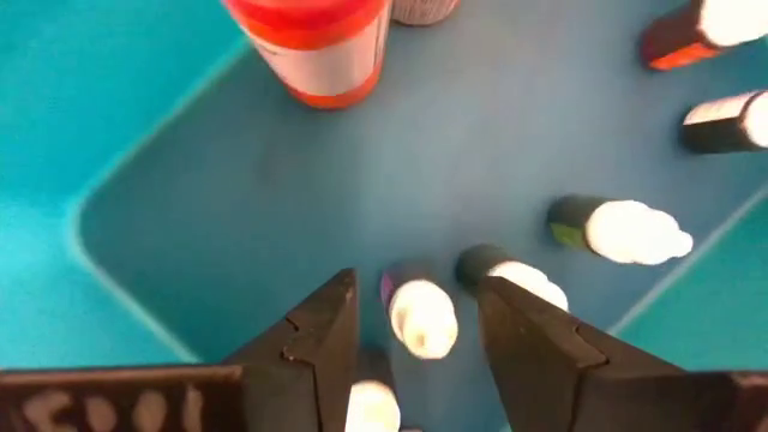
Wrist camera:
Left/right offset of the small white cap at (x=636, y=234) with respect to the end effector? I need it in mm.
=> right: 56
